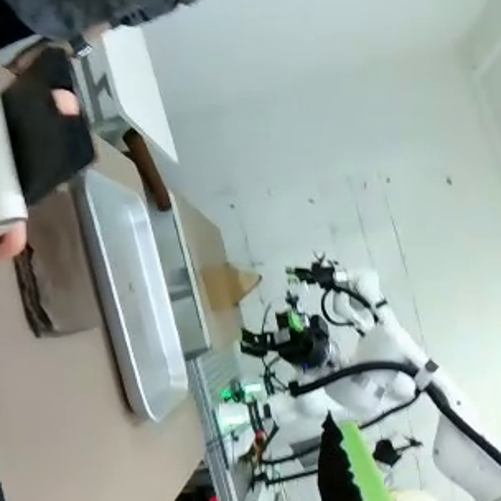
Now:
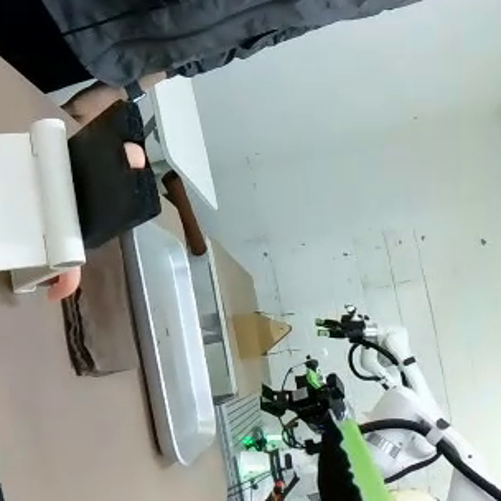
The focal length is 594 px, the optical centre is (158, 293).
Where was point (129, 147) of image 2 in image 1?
[58, 94]
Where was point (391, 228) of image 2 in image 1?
[356, 173]
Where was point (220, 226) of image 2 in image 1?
[183, 180]
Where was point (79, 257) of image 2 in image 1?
[20, 214]
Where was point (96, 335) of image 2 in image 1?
[53, 295]
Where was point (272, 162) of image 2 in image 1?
[233, 114]
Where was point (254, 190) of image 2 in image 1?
[216, 143]
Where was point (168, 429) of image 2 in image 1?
[138, 387]
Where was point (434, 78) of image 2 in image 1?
[391, 21]
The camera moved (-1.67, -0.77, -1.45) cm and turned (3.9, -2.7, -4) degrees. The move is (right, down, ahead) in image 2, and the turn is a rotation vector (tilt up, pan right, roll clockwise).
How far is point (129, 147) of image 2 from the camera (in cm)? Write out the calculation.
In image 1: (58, 94)
Lens distortion: too large to triangulate
Depth by eye ≈ 37.9 cm
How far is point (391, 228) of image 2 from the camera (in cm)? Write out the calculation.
In image 1: (356, 173)
Lens distortion: too large to triangulate
Depth by eye ≈ 389.8 cm
